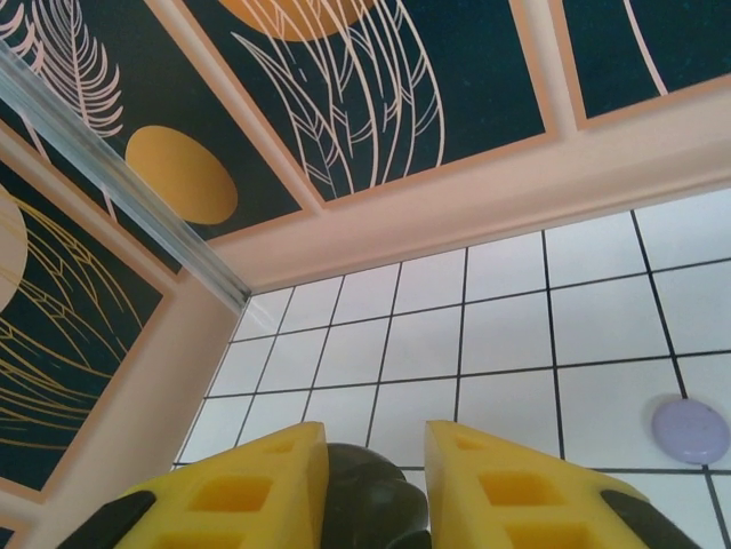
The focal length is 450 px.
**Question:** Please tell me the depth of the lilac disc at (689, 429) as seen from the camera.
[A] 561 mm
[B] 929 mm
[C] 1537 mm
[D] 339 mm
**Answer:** [D] 339 mm

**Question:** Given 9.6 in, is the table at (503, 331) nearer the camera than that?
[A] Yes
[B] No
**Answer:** [B] No

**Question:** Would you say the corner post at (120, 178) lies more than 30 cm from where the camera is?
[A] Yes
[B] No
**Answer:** [A] Yes

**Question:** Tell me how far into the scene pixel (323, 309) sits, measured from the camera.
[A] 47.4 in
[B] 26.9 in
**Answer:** [B] 26.9 in

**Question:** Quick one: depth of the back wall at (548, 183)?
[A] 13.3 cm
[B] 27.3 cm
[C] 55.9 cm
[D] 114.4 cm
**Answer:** [C] 55.9 cm

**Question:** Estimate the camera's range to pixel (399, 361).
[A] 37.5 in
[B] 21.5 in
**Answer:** [B] 21.5 in

